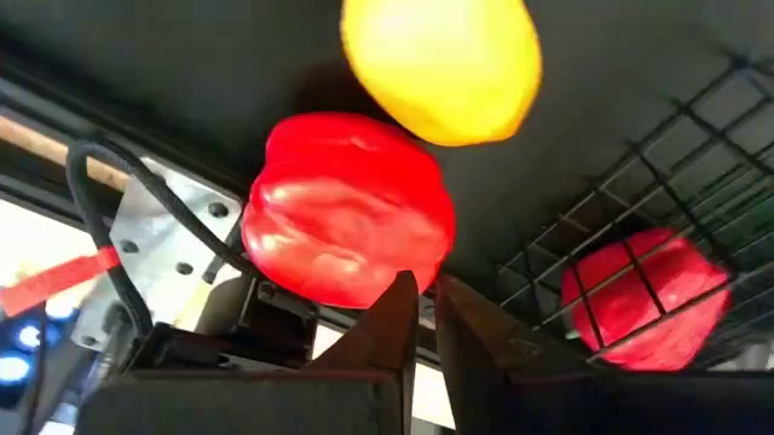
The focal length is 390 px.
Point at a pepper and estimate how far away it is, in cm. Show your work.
Pixel: (345, 224)
Opposite edges: (253, 180), (451, 247)
Size in the image = √((451 - 253)² + (247 - 180)²) = 209 px
Actual size ≈ 8.4 cm
Distance = focal length × actual size / size in the image = 390 × 8.4 / 209 = 15.7 cm
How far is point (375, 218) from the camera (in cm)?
15.1
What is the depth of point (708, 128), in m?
0.19
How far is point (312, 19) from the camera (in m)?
0.16
